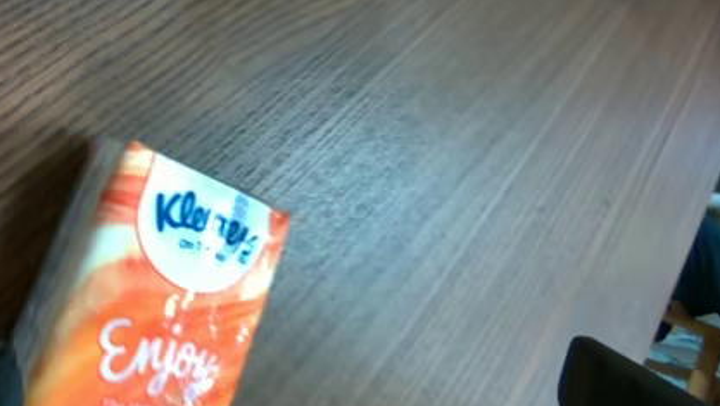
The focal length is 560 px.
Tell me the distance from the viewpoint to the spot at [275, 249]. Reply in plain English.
The camera is separated from the spot at [275, 249] by 0.14 m.
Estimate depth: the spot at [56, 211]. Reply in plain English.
The depth of the spot at [56, 211] is 0.12 m.
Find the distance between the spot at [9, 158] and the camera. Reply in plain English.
Relative to the camera, the spot at [9, 158] sits at a depth of 0.11 m.
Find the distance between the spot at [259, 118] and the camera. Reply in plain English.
The estimated depth of the spot at [259, 118] from the camera is 0.16 m.
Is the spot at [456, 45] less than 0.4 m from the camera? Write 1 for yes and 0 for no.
1
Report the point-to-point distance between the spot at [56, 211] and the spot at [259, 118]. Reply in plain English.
Taking depth into account, the spot at [56, 211] and the spot at [259, 118] are 0.06 m apart.
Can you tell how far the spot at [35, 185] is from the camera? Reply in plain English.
In camera coordinates, the spot at [35, 185] has a depth of 0.12 m.
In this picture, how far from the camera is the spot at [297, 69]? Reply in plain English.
The distance from the camera to the spot at [297, 69] comes out to 0.17 m.
